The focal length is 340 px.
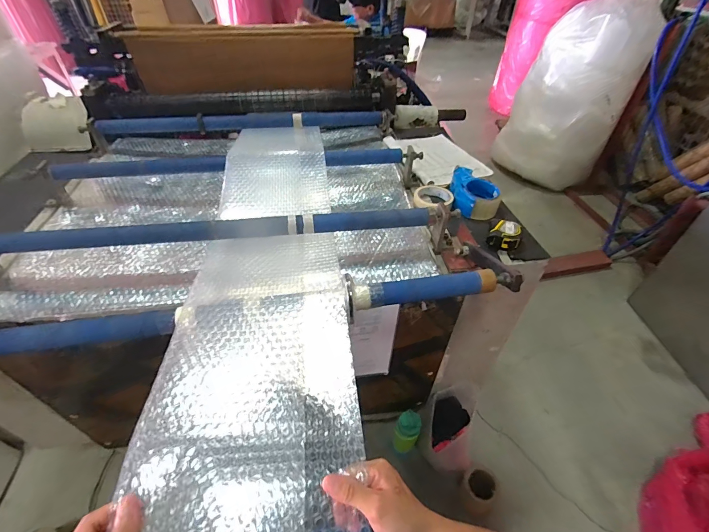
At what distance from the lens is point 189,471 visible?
32.6 cm

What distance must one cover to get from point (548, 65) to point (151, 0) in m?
2.115

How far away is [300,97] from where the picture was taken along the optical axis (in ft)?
3.586

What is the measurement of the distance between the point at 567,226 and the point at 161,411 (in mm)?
2114

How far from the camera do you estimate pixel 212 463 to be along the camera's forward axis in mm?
330

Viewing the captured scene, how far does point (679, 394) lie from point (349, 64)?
172.6 cm

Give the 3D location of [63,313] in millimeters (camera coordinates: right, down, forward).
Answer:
(-502, 82, 593)

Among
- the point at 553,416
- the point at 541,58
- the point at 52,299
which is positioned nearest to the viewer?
the point at 52,299

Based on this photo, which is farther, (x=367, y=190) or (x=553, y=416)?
(x=553, y=416)

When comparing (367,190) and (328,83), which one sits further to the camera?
(328,83)

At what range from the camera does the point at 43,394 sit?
745mm

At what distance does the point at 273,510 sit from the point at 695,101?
8.935ft

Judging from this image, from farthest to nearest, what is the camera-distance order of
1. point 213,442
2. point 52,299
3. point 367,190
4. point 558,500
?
point 558,500 → point 367,190 → point 52,299 → point 213,442

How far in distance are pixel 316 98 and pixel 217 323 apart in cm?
88.1

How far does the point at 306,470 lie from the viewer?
33.9 centimetres

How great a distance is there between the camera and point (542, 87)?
2070mm

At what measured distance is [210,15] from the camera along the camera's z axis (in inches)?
79.59

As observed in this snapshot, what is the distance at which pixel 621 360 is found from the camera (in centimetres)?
143.1

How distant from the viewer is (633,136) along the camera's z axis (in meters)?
2.077

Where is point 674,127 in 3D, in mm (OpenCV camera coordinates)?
(1950, -844, 2088)

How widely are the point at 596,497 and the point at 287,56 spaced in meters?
1.692

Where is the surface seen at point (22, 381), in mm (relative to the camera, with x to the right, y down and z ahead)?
(-665, 231, 687)

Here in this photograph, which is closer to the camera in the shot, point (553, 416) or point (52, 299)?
point (52, 299)
